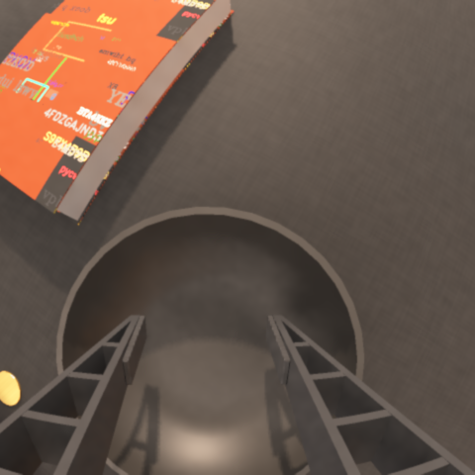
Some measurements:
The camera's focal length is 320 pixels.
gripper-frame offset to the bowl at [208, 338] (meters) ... 0.001 to the right, then 0.014 down, then 0.014 forward
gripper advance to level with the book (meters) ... 0.053
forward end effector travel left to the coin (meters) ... 0.012
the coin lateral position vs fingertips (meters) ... 0.122 to the left
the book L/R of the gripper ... left
